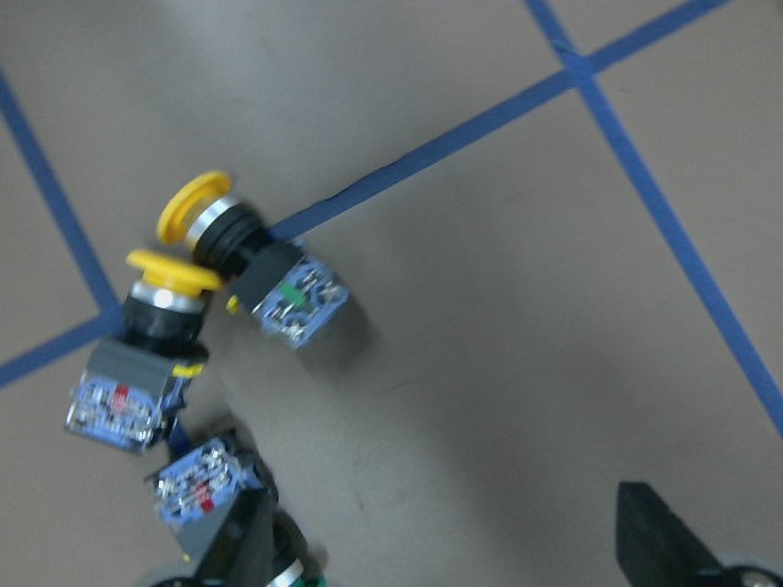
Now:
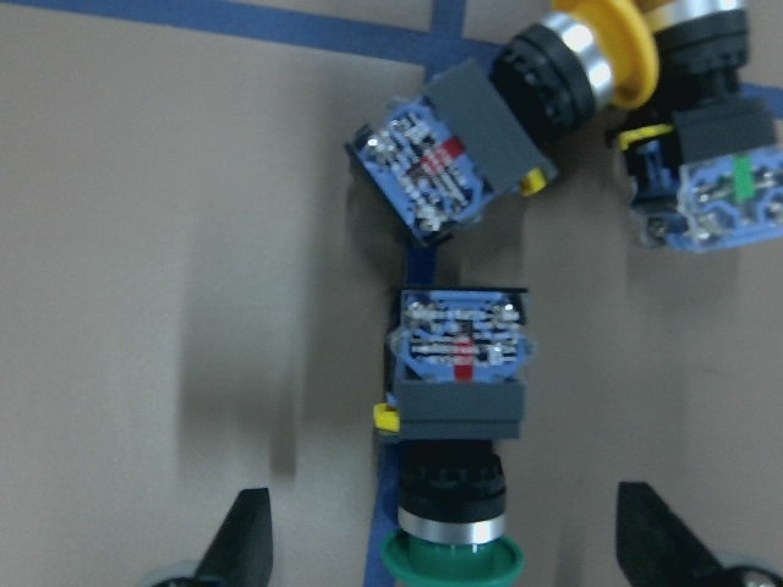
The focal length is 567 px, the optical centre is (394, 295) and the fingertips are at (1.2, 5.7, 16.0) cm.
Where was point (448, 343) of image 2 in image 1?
[187, 495]
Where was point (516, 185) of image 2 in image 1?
[176, 380]
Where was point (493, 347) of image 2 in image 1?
[213, 481]
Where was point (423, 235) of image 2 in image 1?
[138, 445]
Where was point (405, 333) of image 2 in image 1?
[159, 506]
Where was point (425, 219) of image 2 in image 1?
[133, 437]
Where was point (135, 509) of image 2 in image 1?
out of view
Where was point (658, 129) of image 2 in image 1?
[233, 297]
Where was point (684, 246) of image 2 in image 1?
[297, 344]
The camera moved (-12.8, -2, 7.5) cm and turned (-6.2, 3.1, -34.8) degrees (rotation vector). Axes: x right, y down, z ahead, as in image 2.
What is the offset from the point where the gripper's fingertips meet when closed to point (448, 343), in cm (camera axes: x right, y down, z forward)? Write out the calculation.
Same point in image 1: (187, 495)
Lens distortion: small
With the camera's turn undone = (187, 495) rotated by (6.2, -3.1, 34.8) degrees = (97, 274)
Shift in x = 97 - 448 = -351 px
Pixels from centre = 97 - 394 = -297 px
Depth = (focal length · move right - pixels from centre · move ahead) / shift = (567 · (-12.8) - (-297) · 7.5) / (-351) = (-7257.6 - (-2227.5)) / (-351) = -5030.1 / (-351) = 14.3 cm
Right of the camera = (x - centre x) · depth / focal length = (448 - 394) · 14.3 / 567 = 1.4 cm
Down from the camera = (y - centre y) · depth / focal length = (343 - 295) · 14.3 / 567 = 1.2 cm
From the fingertips = (right, down, depth) - fingertips = (1.4, 1.2, 14.3) - (1.2, 5.7, 16.0) = (0.2, -4.5, -1.7) cm
Is that point where the fingertips would close? no
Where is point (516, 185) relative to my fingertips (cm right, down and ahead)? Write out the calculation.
Same point in image 1: (176, 380)
Lens distortion: small
With the camera's turn undone = (176, 380) rotated by (6.2, -3.1, 34.8) degrees = (150, 171)
Shift in x = 150 - 516 = -366 px
Pixels from centre = 150 - 394 = -244 px
Depth = (focal length · move right - pixels from centre · move ahead) / shift = (567 · (-12.8) - (-244) · 7.5) / (-366) = (-7257.6 - (-1830)) / (-366) = -5427.6 / (-366) = 14.8 cm
Right of the camera = (x - centre x) · depth / focal length = (516 - 394) · 14.8 / 567 = 3.2 cm
Down from the camera = (y - centre y) · depth / focal length = (185 - 295) · 14.8 / 567 = -2.9 cm
From the fingertips = (right, down, depth) - fingertips = (3.2, -2.9, 14.8) - (1.2, 5.7, 16.0) = (2.0, -8.6, -1.2) cm
Is that point where the fingertips would close? no
